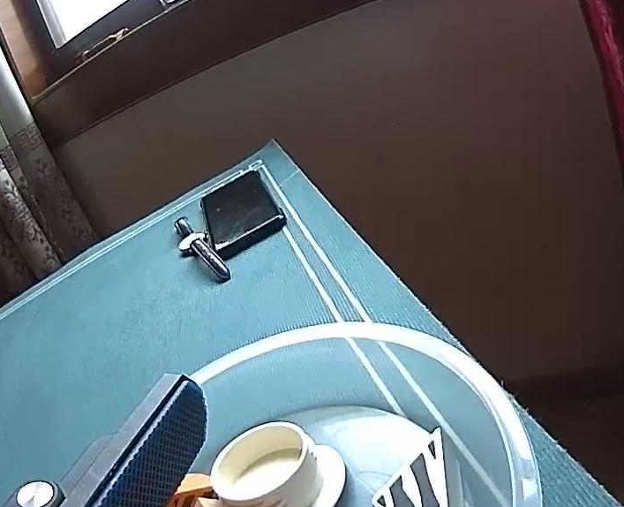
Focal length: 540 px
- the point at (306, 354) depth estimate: 29.1 centimetres
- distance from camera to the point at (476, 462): 21.5 centimetres
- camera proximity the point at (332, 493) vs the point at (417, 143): the point at (332, 493)
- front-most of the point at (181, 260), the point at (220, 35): the point at (181, 260)
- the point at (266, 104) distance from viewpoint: 81.4 centimetres
